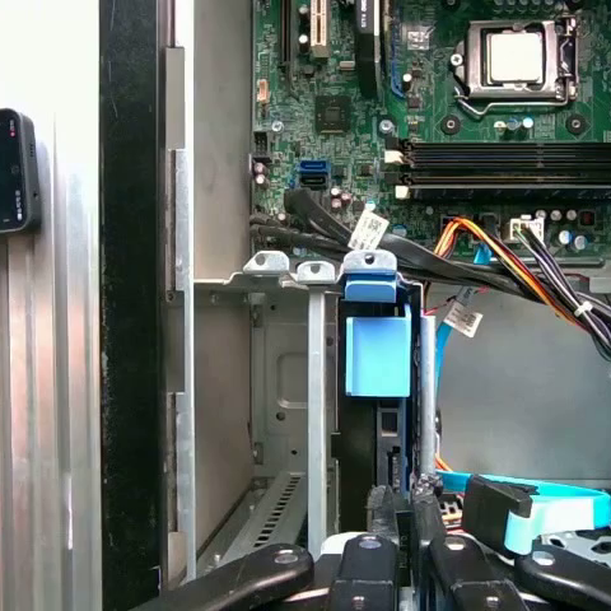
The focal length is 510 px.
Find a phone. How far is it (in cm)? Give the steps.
Position in the image: (3, 191)
Edge pixels: (2, 110), (2, 233)
Apparent span = 233 − 110 = 123 px
Physical span ≈ 7.8 cm
Depth = focal length × physical span ÷ apparent span = 510 × 7.8 ÷ 123 = 32.3 cm
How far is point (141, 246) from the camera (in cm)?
15.0
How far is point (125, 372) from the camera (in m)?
0.150
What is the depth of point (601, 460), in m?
0.323
